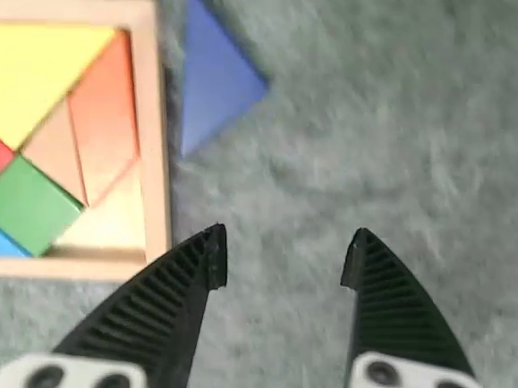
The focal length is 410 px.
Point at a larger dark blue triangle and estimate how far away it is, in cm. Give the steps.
Position in the image: (224, 84)
Edge pixels: (185, 71), (260, 75)
Span in the image = √((260 - 185)² + (75 - 71)²) = 75 px
Real span ≈ 3.0 cm
Depth = focal length × real span / span in the image = 410 × 3.0 / 75 = 16.4 cm
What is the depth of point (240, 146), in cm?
18.0
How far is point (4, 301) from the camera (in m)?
0.21
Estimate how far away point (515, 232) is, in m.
0.18
